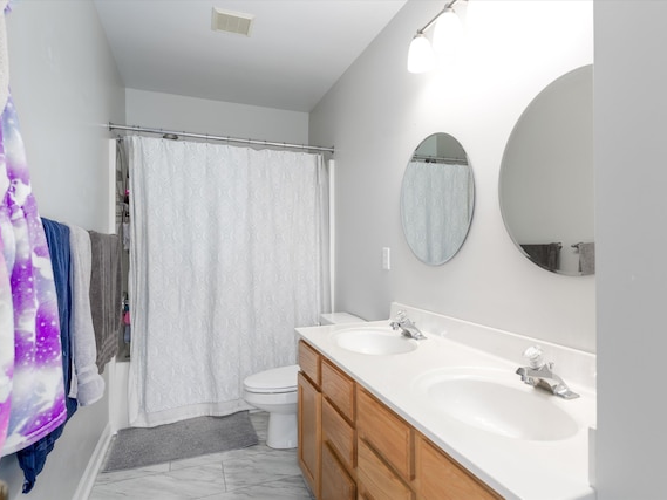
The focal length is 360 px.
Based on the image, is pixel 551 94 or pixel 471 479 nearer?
pixel 471 479

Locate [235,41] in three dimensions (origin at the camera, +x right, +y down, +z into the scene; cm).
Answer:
(-62, -133, 233)

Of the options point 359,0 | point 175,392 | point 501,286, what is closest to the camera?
point 501,286

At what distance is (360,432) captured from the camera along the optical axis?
46.1 inches

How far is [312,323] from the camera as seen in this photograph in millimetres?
2894

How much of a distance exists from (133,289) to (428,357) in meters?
2.08

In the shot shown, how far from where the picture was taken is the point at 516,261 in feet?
4.07

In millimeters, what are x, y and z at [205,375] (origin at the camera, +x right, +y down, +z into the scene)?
(-921, 910, 2663)

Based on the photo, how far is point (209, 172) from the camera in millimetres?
2660

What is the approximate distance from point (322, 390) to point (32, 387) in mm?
1026

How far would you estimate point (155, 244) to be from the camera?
99.0 inches

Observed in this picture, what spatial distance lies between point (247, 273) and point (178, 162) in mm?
921

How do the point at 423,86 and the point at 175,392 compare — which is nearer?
the point at 423,86

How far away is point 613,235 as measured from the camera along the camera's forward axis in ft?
1.83

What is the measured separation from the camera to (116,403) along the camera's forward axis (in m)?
2.48

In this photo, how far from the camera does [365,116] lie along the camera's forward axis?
7.67 feet

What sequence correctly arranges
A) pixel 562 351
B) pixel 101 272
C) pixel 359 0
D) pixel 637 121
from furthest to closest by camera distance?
pixel 359 0
pixel 101 272
pixel 562 351
pixel 637 121

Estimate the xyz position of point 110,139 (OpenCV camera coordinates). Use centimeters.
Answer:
(-149, -74, 250)

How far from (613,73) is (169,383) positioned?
2.83m

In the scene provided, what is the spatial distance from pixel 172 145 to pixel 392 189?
1.60 m

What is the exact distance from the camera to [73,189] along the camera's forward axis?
1669 millimetres

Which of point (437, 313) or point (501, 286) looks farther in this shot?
point (437, 313)

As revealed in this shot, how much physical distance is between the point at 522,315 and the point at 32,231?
1.36m
